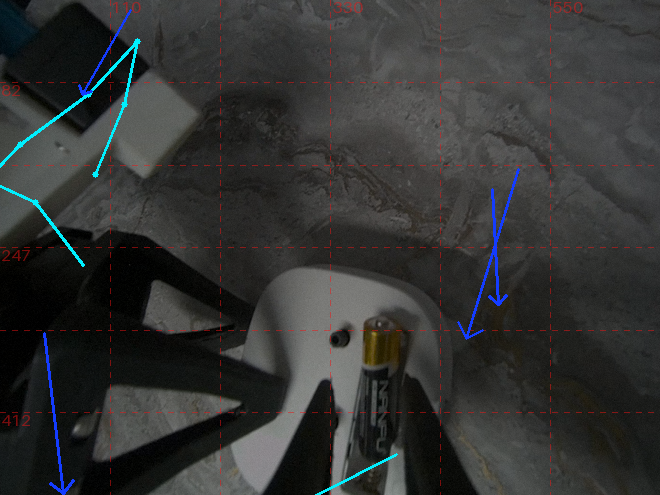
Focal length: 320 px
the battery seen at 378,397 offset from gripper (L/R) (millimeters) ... right: 2
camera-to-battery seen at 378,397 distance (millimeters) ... 106
